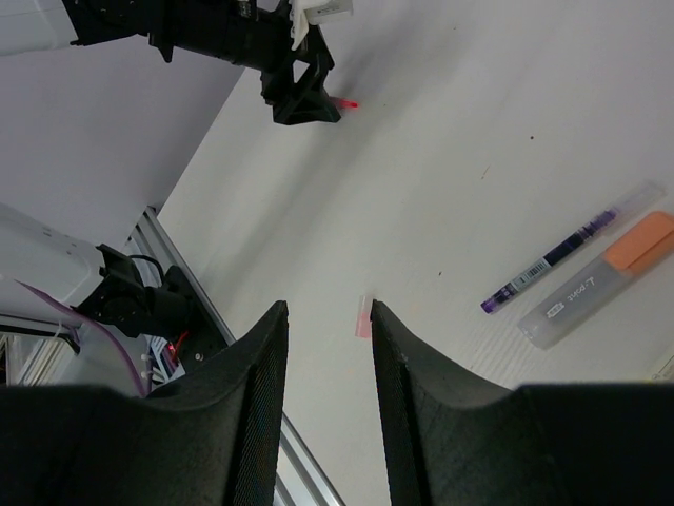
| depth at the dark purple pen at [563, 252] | 29.4cm |
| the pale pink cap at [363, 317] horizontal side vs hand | right |
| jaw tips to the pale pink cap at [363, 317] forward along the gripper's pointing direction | 12.8cm |
